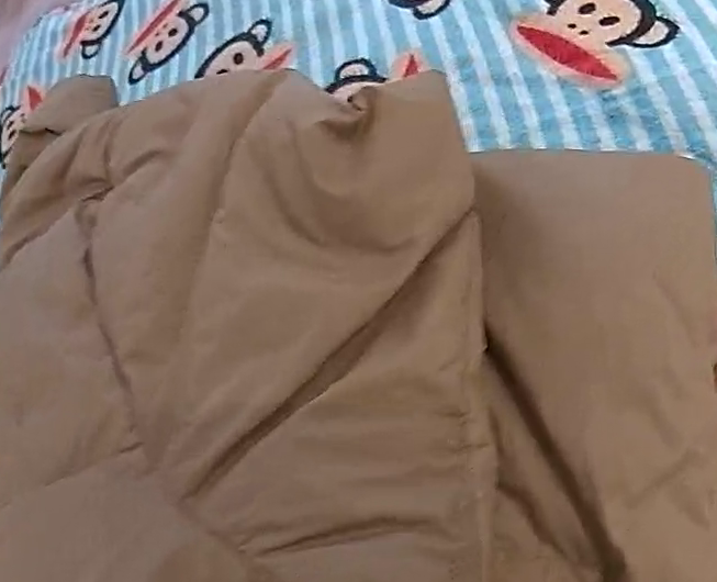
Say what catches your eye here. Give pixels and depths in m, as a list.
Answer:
- tan padded coat (346, 420): 0.162 m

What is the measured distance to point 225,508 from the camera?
16.0 centimetres

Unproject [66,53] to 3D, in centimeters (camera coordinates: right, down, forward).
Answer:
(-26.7, -23.1, 55.6)

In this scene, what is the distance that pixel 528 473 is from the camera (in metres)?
0.174

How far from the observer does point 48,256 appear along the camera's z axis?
0.246 m

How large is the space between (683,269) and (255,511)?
0.429ft

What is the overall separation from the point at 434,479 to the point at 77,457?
4.41 inches

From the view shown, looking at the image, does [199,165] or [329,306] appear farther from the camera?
[199,165]

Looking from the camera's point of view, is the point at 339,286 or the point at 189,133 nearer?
the point at 339,286

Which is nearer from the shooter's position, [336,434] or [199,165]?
[336,434]

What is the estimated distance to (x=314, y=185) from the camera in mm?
181

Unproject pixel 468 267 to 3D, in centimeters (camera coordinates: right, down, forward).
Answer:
(2.9, -0.7, 18.2)

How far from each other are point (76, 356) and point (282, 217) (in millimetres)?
84

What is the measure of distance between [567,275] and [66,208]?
21.1 cm

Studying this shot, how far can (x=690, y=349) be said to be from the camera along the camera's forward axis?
163mm

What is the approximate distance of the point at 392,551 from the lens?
0.467ft

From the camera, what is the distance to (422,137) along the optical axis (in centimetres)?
18.3

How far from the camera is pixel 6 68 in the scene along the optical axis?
605mm
